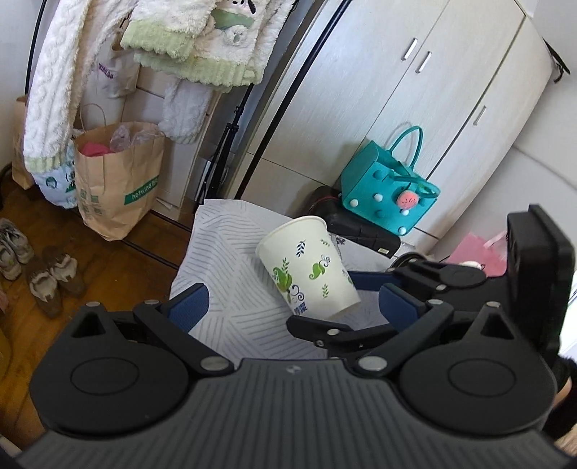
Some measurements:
Prompt: What's the distance to the black case near 360,227 from the camera position?
Response: 33.8 inches.

Prompt: What's the distance to the teal bag near 389,194 from the camera position?
Response: 32.1 inches.

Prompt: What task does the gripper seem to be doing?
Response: It seems to be grasping or handling a white cup-like container with a green leaf pattern on the table.

Prompt: Find the real distance, not the image one, between the paper bag near 115,180 and the black case near 360,227.
Response: 30.8 inches.

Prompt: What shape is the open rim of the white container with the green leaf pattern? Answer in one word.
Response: Round

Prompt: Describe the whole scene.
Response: A black gripper is at a white, leaf-patterned container on a table covered with a pale cloth, with a teal bag and a black case further back. Behind the table are white cabinets, and to the left soft light-coloured blankets or towels hang above a brown paper bag. Several shoes sit on the wooden floor.

